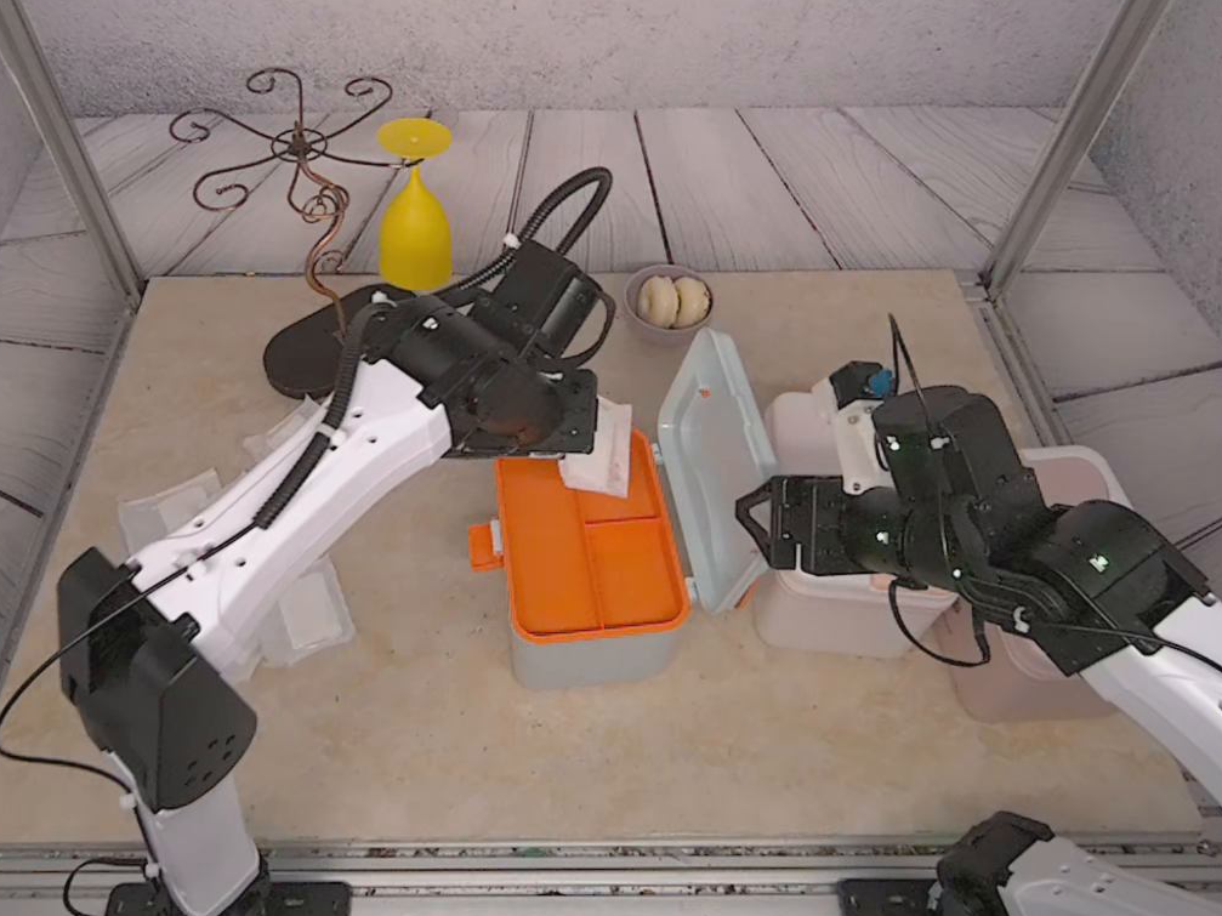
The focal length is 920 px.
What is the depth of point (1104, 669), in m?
0.47
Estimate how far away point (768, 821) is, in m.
0.81
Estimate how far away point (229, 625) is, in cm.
45.4
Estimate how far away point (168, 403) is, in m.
1.11
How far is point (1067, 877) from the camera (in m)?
0.61
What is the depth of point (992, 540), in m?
0.51
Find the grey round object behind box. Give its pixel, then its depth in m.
(665, 302), 1.126 m
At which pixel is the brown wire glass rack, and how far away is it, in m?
(314, 345), 1.150 m
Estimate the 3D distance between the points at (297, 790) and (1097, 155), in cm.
110.1
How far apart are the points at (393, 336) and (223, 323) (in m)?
0.72
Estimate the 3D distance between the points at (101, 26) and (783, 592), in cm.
90.9
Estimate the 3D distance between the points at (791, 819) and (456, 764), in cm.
30.0
